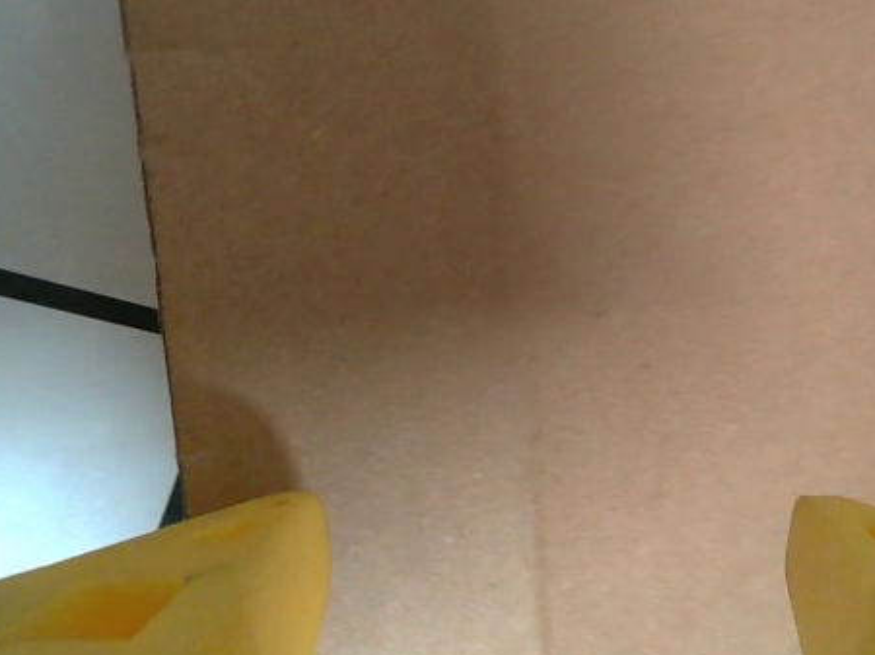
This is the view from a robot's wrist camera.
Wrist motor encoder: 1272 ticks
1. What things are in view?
A piece of brown cardboard, a white surface with dark lines, and two yellow gripper fingers.
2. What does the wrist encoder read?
The wrist motor encoder reads 1272 ticks.
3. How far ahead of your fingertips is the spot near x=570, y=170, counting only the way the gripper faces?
51 millimetres
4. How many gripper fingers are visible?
Two fingers
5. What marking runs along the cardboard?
A faint straight crease runs along it.
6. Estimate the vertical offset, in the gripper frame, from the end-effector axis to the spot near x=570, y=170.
up: 28 millimetres
